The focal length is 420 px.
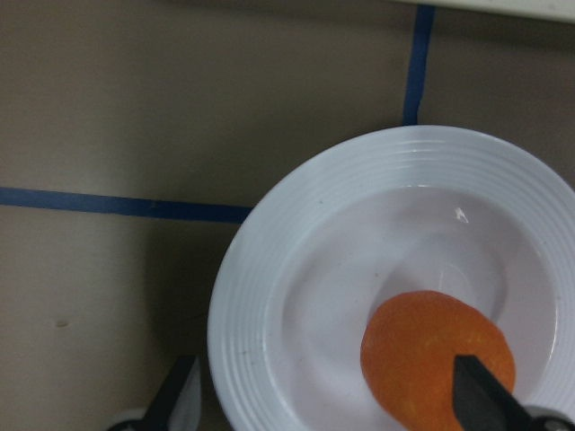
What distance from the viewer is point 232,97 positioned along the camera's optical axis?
271 millimetres

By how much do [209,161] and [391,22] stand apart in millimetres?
147

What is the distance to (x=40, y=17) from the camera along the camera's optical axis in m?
0.258

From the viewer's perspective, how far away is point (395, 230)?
10.62 inches

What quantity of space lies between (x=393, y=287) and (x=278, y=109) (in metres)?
0.142

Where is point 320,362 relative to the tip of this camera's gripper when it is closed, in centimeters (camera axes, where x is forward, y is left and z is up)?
(10.9, -0.7, -3.7)

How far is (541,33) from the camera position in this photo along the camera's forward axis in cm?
27.0

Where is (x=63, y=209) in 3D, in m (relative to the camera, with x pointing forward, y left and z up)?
(0.271, 0.147, 0.005)

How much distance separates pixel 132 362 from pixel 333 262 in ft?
0.508

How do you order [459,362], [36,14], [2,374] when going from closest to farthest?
[459,362]
[36,14]
[2,374]

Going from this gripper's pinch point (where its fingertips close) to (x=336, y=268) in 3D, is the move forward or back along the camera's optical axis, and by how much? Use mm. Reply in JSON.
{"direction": "forward", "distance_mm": 105}

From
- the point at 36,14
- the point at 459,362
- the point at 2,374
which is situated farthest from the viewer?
the point at 2,374

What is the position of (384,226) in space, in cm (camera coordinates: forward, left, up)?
(26.6, -6.1, -0.6)

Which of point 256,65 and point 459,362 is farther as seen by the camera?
point 256,65

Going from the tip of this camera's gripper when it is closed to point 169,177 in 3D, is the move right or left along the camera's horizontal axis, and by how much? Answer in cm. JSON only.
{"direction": "left", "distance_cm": 9.2}

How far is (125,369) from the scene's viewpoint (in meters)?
0.286

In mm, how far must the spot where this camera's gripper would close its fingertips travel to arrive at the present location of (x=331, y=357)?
117

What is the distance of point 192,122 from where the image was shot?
27.3 centimetres

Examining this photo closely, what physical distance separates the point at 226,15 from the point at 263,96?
0.054 metres

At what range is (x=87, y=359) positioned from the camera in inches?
11.18

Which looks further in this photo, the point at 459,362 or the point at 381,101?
the point at 381,101

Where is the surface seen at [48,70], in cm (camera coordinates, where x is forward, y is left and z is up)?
(26.0, 15.1, 9.2)

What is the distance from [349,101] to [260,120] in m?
0.061

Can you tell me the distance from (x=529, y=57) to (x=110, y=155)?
0.925ft

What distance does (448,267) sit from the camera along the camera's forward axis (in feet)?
0.914

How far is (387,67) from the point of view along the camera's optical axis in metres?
0.272
